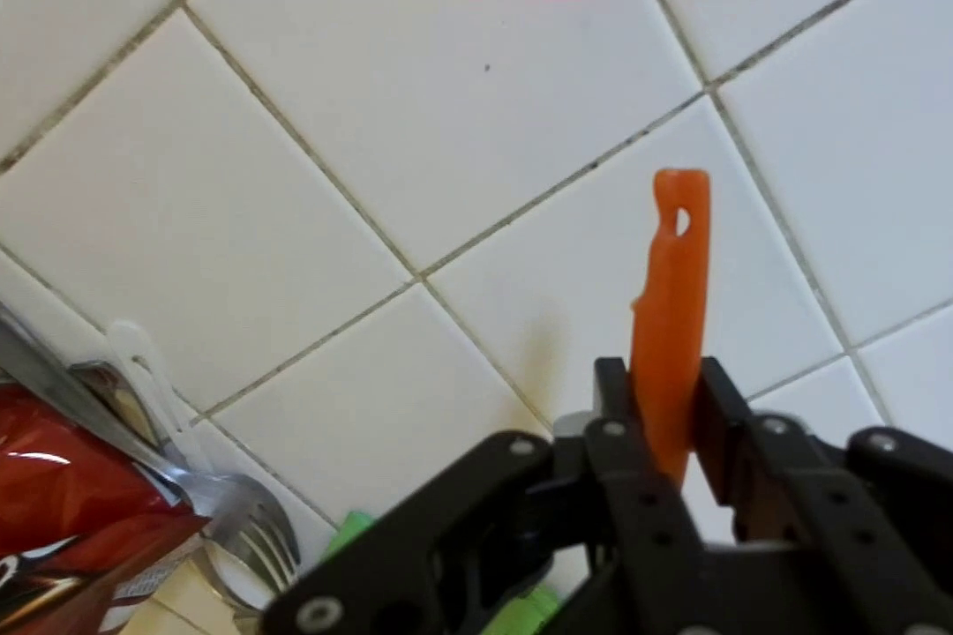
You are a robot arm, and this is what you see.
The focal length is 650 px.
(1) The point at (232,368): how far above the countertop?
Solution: The point at (232,368) is 0.0 centimetres above the countertop.
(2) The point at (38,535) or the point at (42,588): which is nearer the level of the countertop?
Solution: Of the point at (38,535) and the point at (42,588), the point at (38,535) is lower.
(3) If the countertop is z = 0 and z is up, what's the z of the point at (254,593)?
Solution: The point at (254,593) is 1.7 centimetres above the countertop.
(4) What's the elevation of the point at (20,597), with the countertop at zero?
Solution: Relative to the countertop, the height of the point at (20,597) is 6.4 centimetres.
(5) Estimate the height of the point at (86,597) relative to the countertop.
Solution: Relative to the countertop, the height of the point at (86,597) is 5.9 centimetres.
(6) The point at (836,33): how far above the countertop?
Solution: Relative to the countertop, the height of the point at (836,33) is 0.0 centimetres.
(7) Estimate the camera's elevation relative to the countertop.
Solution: The lens's height over the countertop is 20.0 centimetres.
